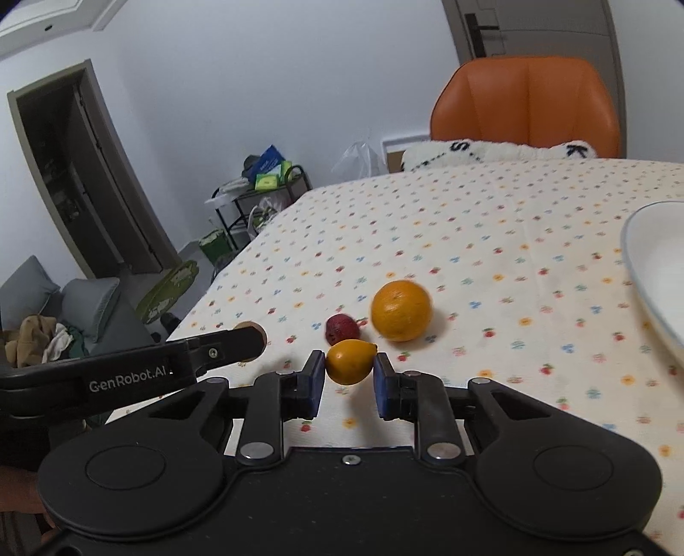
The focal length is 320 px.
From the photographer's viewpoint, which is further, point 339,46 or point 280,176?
point 280,176

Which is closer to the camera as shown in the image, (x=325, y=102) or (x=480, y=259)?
(x=480, y=259)

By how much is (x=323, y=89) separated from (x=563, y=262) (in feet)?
5.485

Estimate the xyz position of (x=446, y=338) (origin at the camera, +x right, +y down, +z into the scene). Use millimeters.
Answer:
(60, 35, 194)

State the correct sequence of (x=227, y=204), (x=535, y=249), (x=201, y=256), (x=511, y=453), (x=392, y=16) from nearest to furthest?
(x=511, y=453) < (x=535, y=249) < (x=392, y=16) < (x=227, y=204) < (x=201, y=256)

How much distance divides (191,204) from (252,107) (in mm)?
1030

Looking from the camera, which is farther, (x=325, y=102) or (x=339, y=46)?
(x=325, y=102)

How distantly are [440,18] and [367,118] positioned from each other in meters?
0.689

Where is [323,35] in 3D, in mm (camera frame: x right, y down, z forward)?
(-149, -1280, 1285)

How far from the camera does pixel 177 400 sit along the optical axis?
7.5 centimetres

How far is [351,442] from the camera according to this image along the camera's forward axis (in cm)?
15.6

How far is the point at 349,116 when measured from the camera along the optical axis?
1.563m

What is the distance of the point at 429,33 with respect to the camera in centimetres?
115.6

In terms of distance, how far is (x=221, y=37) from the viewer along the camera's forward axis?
1368 millimetres

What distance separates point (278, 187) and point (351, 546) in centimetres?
182.3

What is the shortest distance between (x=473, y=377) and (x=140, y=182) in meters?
2.785

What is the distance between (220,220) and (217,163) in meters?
0.418

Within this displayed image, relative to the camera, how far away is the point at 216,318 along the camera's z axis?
0.290 metres

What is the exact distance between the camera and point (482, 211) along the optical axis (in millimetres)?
306

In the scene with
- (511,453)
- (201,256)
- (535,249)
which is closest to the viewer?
(511,453)

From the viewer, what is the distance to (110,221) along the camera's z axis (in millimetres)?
2347

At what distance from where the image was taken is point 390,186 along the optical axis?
432 mm

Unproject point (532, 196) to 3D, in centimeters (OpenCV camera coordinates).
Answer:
(19.6, -9.3, 30.0)
